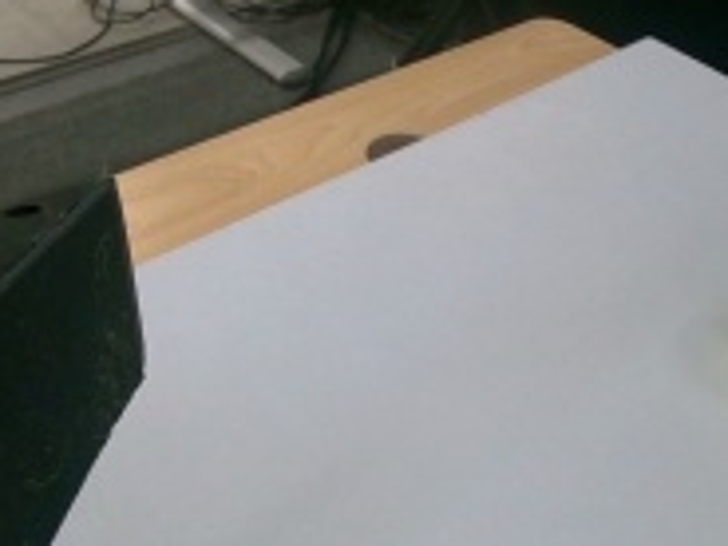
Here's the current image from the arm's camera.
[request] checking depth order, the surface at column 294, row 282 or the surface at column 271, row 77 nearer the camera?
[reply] surface at column 294, row 282
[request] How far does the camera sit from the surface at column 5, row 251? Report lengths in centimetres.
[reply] 8.3
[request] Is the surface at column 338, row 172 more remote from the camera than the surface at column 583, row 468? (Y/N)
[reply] Y
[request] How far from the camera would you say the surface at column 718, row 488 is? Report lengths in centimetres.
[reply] 35.0
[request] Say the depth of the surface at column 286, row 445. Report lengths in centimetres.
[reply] 35.6
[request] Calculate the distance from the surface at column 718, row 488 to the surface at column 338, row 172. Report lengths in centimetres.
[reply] 30.2
